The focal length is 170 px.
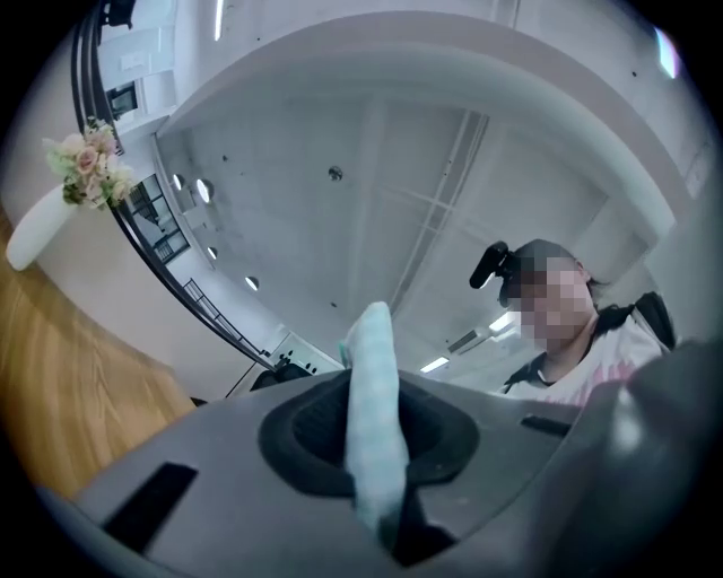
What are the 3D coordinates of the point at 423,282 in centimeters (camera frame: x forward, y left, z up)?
(295.4, -106.6, 4.1)

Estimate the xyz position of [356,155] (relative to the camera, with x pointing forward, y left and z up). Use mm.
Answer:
(2081, 102, 1855)

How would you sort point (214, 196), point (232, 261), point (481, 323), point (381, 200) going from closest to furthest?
point (381, 200), point (481, 323), point (214, 196), point (232, 261)

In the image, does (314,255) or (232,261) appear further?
(232,261)

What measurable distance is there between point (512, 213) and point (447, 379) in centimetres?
448.4

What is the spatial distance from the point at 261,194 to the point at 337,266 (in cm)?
234.9

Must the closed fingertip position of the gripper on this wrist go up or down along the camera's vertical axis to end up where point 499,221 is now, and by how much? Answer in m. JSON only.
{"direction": "up", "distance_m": 0.846}

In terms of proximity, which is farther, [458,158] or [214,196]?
[214,196]

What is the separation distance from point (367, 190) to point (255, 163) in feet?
8.060

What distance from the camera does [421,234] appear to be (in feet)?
7.848

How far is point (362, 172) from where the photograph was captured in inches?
87.64

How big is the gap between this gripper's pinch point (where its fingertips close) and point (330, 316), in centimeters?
499.7

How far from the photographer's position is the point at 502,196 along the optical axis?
5.072 ft

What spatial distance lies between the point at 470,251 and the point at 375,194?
162.2cm

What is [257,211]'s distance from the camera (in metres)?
3.514

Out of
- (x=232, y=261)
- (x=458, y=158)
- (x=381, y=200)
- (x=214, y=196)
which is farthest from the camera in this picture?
(x=232, y=261)

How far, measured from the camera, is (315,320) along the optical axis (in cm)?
512.8

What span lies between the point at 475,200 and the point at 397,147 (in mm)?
1190

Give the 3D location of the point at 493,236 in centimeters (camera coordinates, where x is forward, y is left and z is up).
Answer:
(187.7, -170.0, 64.0)

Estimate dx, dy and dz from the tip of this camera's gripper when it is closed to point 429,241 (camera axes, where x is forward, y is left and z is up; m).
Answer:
(2.289, -0.979, 0.712)

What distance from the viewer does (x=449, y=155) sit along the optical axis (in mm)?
1601

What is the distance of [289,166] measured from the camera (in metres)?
2.523

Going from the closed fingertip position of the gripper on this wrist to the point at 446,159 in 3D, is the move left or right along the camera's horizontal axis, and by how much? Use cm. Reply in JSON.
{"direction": "right", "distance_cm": 98.8}

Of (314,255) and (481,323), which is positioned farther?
(314,255)

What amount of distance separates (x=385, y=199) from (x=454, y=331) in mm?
2963

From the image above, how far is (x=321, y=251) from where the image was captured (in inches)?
140.22

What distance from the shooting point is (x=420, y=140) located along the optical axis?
163.6 centimetres
